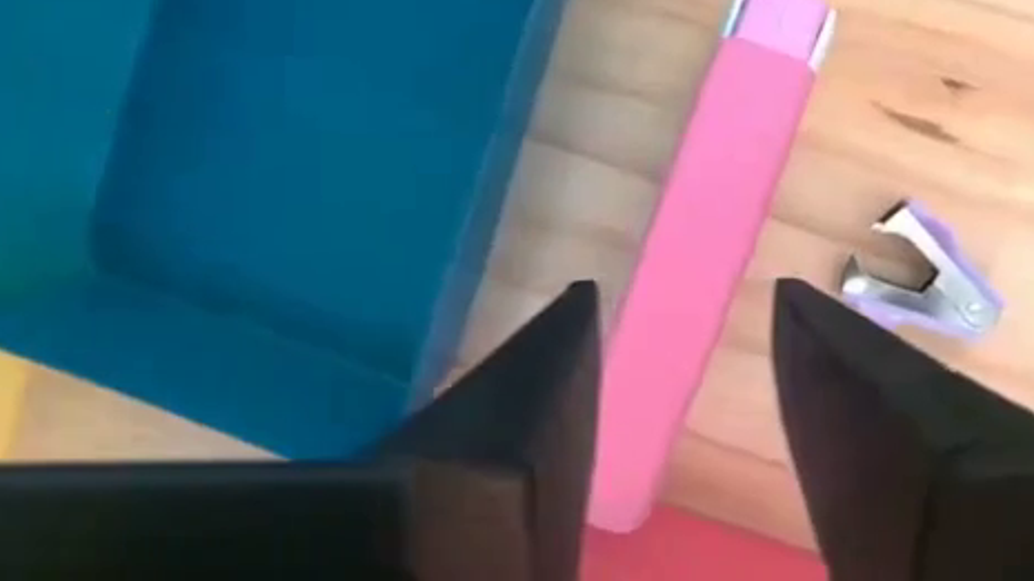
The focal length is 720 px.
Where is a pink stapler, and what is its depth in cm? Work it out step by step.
Position in the image: (734, 145)
Edges: (645, 238), (741, 273)
Size in the image = √((741 − 645)² + (273 − 238)²) = 102 px
Actual size ≈ 3.3 cm
Depth = focal length × actual size ÷ size in the image = 720 × 3.3 ÷ 102 = 23.3 cm
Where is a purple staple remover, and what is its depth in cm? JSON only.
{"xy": [957, 303], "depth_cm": 25.5}
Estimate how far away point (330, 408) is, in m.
0.254
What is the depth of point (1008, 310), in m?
0.265
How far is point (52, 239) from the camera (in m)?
0.283
